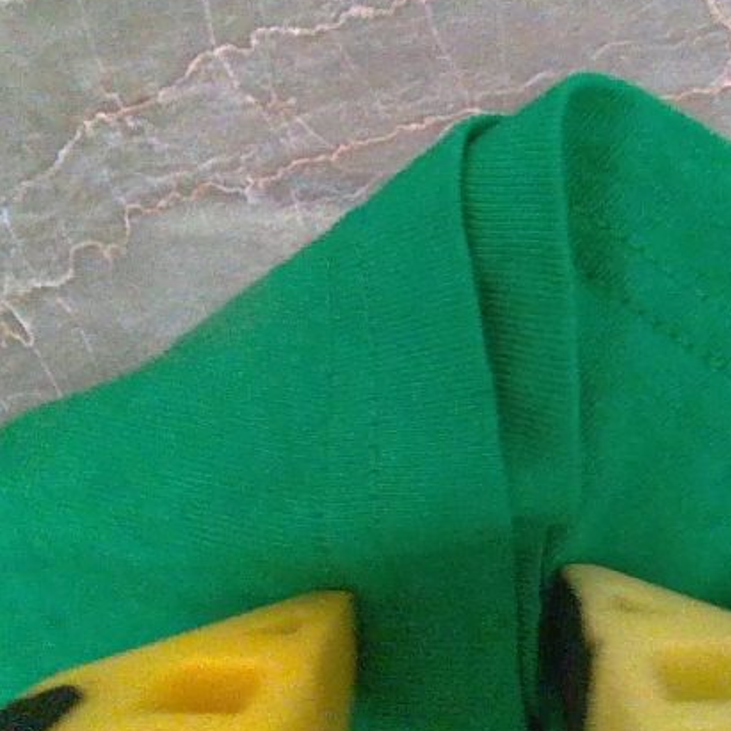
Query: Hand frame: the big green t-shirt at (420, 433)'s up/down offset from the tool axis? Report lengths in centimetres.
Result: Up 2.6 cm
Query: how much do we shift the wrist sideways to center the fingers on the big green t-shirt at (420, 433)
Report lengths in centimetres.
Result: Left 0.4 cm
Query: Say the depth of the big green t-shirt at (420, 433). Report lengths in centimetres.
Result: 8.4 cm
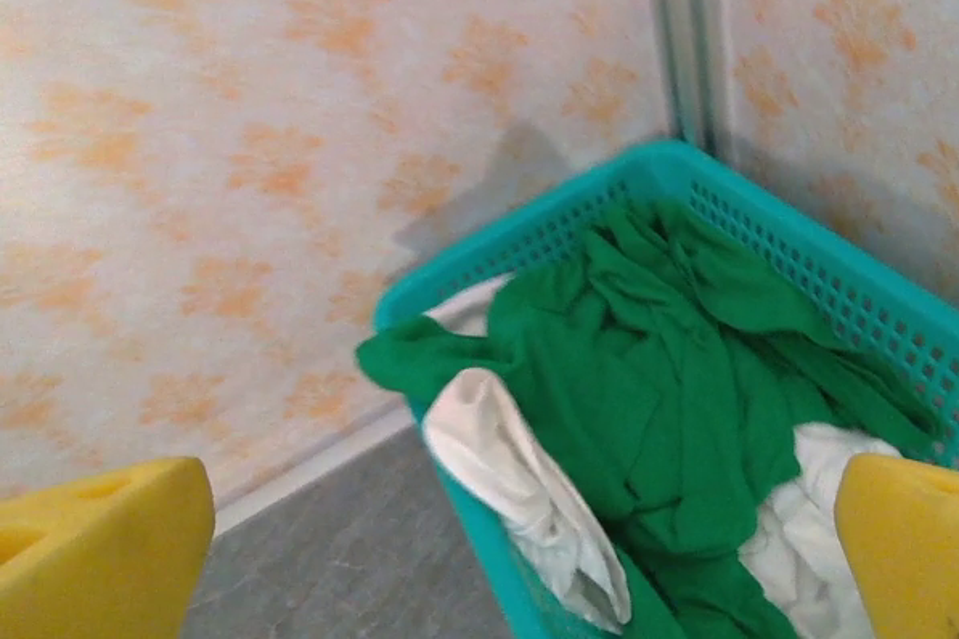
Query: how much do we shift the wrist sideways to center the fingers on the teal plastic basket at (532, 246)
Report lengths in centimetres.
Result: Right 0.8 cm
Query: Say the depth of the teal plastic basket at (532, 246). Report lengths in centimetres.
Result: 46.4 cm
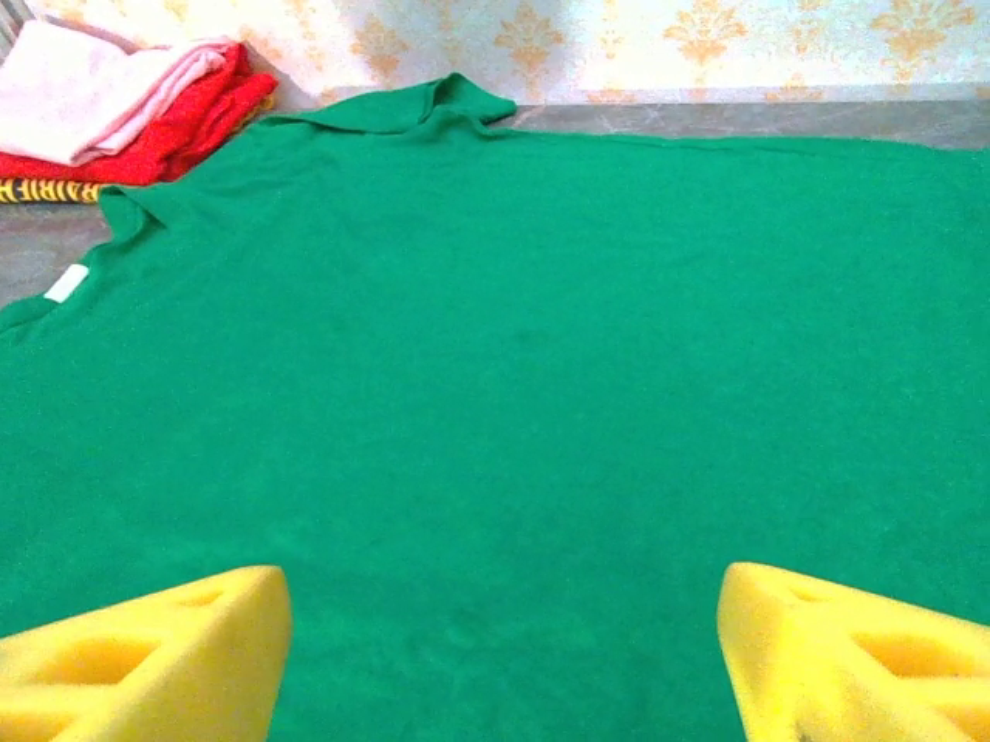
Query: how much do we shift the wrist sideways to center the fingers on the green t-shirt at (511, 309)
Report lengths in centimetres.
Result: Right 0.5 cm
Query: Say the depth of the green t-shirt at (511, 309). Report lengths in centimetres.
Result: 32.9 cm
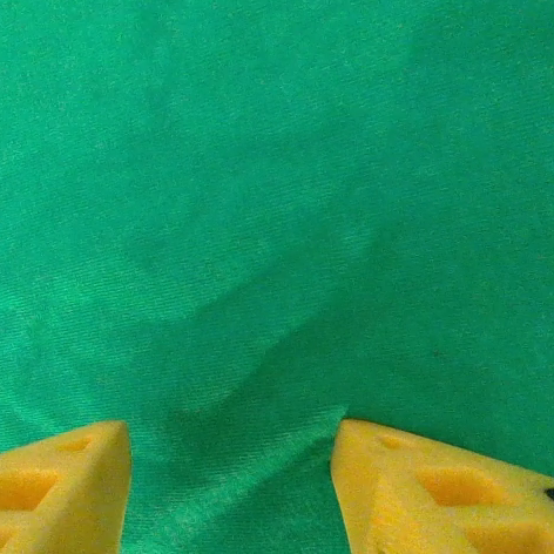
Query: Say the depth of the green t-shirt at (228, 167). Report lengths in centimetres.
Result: 9.3 cm
